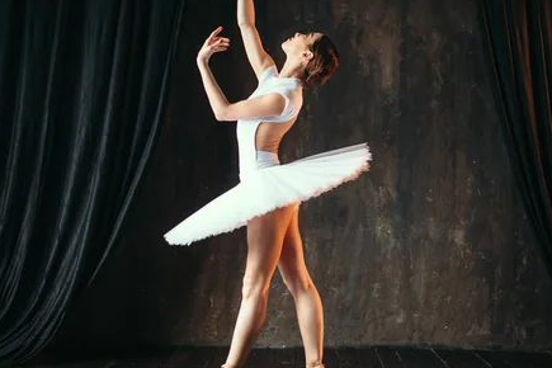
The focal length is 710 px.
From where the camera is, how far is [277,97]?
8.44ft

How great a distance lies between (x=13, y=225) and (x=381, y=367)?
2.04 meters

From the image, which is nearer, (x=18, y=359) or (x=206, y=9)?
(x=18, y=359)

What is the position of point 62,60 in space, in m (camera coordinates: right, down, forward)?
(-1.13, -0.66, 3.81)

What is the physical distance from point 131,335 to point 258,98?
7.11ft

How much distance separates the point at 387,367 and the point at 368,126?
143 centimetres

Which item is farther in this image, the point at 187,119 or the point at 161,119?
the point at 187,119

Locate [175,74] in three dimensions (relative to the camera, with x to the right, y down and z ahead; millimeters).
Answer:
(-603, -661, 4303)

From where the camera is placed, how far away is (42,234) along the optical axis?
3786 millimetres

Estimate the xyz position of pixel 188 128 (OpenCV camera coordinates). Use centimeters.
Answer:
(-53, -33, 430)

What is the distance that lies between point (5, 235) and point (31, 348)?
594 millimetres

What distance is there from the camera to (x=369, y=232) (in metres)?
4.23

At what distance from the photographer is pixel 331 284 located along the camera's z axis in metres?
4.21

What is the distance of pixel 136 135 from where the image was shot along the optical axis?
12.0ft

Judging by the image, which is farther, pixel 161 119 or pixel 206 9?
pixel 206 9

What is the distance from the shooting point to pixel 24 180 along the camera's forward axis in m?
3.78

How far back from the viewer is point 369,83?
428 cm

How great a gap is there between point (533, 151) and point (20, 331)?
2.82 metres

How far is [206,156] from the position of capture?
4.28 metres

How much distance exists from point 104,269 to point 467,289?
84.0 inches

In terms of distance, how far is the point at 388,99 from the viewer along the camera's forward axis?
4.27 m
